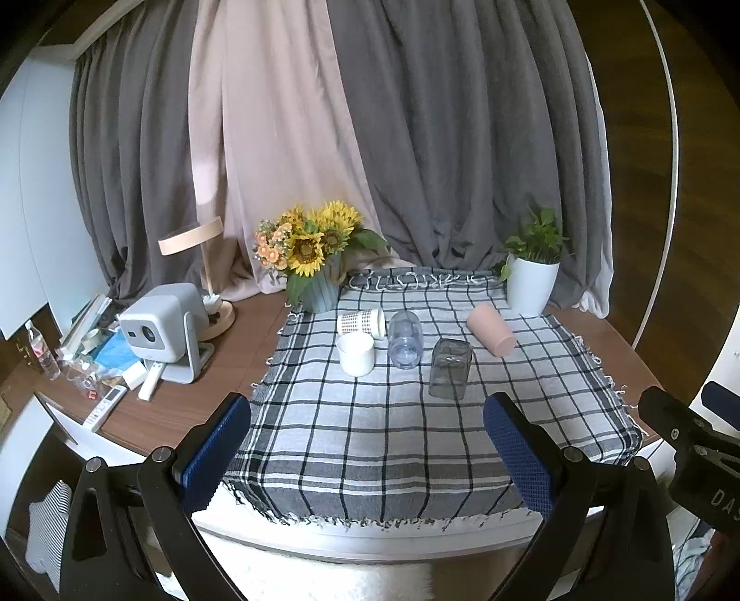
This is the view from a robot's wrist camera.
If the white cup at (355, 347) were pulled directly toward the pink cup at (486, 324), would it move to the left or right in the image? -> Right
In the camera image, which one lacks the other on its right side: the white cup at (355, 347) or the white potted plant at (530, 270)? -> The white potted plant
